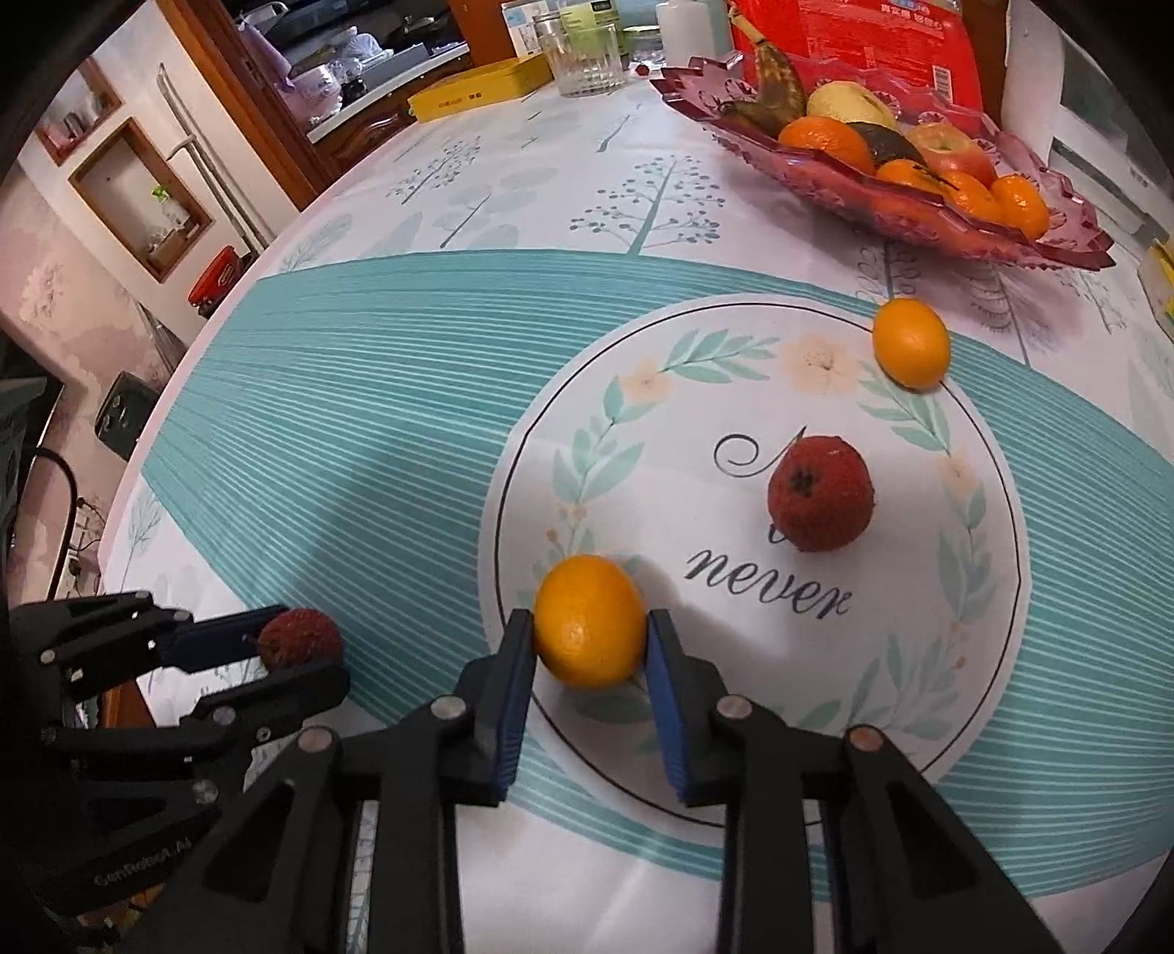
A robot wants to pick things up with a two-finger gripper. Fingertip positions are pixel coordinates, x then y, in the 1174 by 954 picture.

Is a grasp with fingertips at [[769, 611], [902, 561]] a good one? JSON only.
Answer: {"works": false, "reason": "slips"}

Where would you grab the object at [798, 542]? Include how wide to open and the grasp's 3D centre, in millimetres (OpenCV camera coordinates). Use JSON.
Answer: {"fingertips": [[745, 460], [883, 557]], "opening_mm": 55, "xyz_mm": [70, 1, 126]}

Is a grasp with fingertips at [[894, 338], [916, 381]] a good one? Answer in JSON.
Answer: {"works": false, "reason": "too_narrow"}

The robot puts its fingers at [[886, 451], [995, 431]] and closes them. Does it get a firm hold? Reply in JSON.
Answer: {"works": false, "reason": "misses"}

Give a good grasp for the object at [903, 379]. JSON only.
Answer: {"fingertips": [[847, 358], [952, 360]]}

